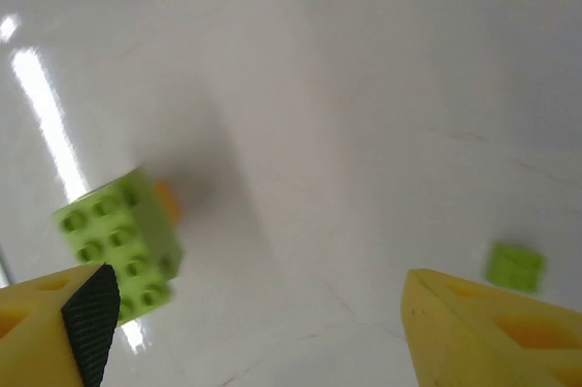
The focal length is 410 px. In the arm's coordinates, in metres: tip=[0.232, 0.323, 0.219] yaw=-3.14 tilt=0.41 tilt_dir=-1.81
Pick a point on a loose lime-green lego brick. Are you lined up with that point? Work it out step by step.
Loose lime-green lego brick: pixel (515, 266)
Spot straight below the gripper: (228, 165)
Offset right in the picture ≈ 0.213 m
Offset up in the picture ≈ -0.075 m
Picture right, in the arm's axes = (cos(yaw), sin(yaw)) = (cos(-3.14), sin(-3.14)) = (-1.000, -0.002)
Picture up, in the arm's axes = (-sin(yaw), cos(yaw)) = (0.002, -1.000)
Move = offset right × picture right + offset up × picture up = 0.213 × (-1.000, -0.002) + (-0.075) × (0.002, -1.000) = (-0.213, 0.075) m
Target = tip + move = (0.232, 0.323) + (-0.213, 0.075) = (0.019, 0.398) m
Length of the move = √((-0.213)² + 0.075²) = 0.226 m
Lined up (within 0.02 m)? 0.226 ≥ 0.02, so no
